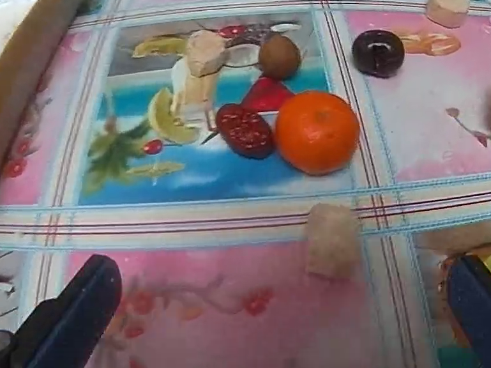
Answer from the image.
Q1. Jaw opening for the orange located at (315,126)?
A. 6.3cm B. 11.4cm C. 3.4cm D. 1.9cm
A1. C

